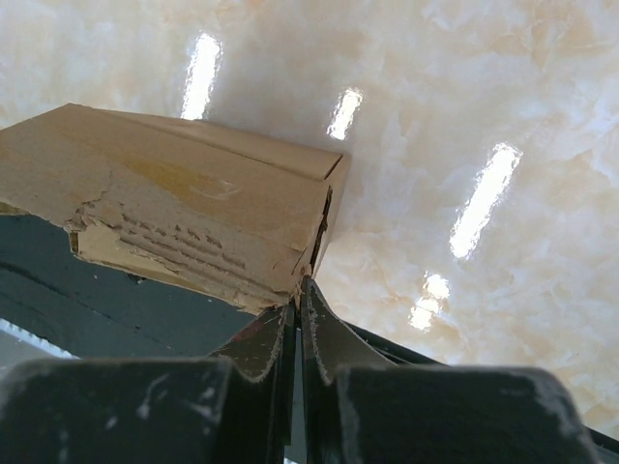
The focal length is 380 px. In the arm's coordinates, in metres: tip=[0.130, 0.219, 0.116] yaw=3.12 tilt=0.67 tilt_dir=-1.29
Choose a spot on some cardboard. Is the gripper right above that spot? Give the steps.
Cardboard: pixel (203, 207)
Spot straight below the gripper: (339, 229)
Offset right in the picture ≈ -0.026 m
Offset up in the picture ≈ 0.033 m
Picture right, in the arm's axes = (cos(yaw), sin(yaw)) = (cos(3.12), sin(3.12)) = (-1.000, 0.022)
Picture up, in the arm's axes = (-sin(yaw), cos(yaw)) = (-0.022, -1.000)
Move = offset right * picture right + offset up * picture up = -0.026 * (-1.000, 0.022) + 0.033 * (-0.022, -1.000) = (0.025, -0.034) m
Target = tip + move = (0.130, 0.219) + (0.025, -0.034) = (0.155, 0.185) m
Length of the move = sqrt(0.025^2 + (-0.034)^2) = 0.042 m
Lined up (within 0.02 m)? 0.042 >= 0.02, so no
